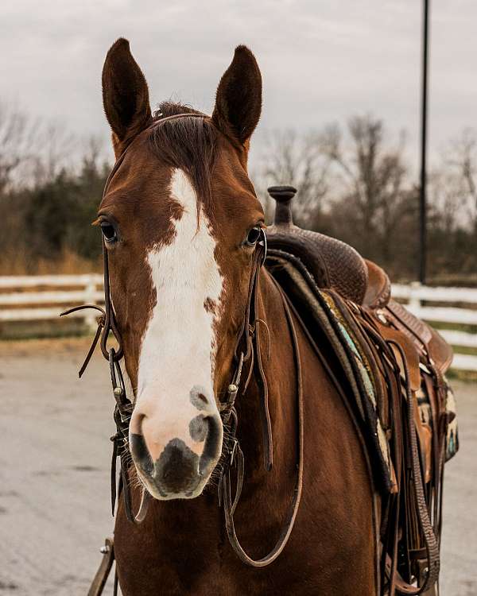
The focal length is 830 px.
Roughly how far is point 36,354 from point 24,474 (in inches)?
341

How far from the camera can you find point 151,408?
1.66 m

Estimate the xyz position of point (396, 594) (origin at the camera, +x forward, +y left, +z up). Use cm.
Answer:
(304, -58, -109)

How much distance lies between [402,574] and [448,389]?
114cm

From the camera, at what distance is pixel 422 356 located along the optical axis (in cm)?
367

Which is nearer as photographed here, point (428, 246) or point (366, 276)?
point (366, 276)

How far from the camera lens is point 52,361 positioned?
13.6 meters

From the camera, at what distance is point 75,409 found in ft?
29.5

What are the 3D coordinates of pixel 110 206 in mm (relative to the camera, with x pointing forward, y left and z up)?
(1944, 300, 216)

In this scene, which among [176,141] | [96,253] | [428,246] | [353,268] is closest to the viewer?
[176,141]

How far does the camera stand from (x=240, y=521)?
7.20 ft

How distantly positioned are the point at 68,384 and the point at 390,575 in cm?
864

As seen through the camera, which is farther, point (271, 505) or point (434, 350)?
point (434, 350)

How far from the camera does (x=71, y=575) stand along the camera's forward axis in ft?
14.1

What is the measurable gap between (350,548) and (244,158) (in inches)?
44.3

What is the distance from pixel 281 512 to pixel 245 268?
0.70 metres

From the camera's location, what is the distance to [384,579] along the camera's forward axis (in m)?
2.77

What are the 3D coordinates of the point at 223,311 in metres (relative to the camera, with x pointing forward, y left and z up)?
(1.86, 0.03, -0.03)

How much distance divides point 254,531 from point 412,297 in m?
11.0

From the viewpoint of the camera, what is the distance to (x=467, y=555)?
463 cm

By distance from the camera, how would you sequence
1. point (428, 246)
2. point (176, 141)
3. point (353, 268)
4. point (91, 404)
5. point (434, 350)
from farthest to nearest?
1. point (428, 246)
2. point (91, 404)
3. point (434, 350)
4. point (353, 268)
5. point (176, 141)

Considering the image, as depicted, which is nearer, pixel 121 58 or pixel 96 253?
pixel 121 58

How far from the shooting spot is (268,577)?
2.19 meters
